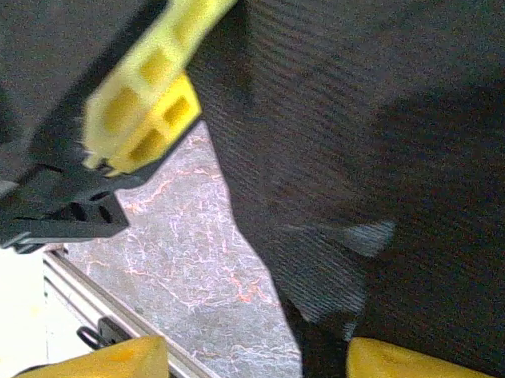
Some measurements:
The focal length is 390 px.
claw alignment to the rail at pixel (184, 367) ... 7.3 cm to the left, then 24.1 cm down.
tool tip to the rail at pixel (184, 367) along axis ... 21.1 cm.
